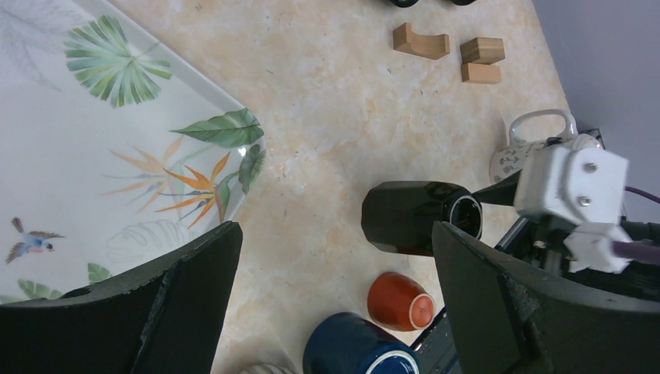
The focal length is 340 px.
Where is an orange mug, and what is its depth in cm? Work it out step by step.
Position in the image: (399, 303)
Endpoints: (370, 289), (432, 320)
Apparent span = √((432 - 370)² + (320 - 289)²) = 69 px
Physical span ≈ 7.4 cm
Depth = focal length · physical span / apparent span = 340 · 7.4 / 69 = 36.5 cm
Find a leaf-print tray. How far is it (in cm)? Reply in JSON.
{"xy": [134, 146], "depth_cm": 27.2}
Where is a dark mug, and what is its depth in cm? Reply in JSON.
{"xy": [351, 347], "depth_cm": 30.6}
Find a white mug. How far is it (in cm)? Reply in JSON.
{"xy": [507, 160], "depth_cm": 48.4}
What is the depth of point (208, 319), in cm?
11.2
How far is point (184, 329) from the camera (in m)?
0.09
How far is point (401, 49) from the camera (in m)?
0.42
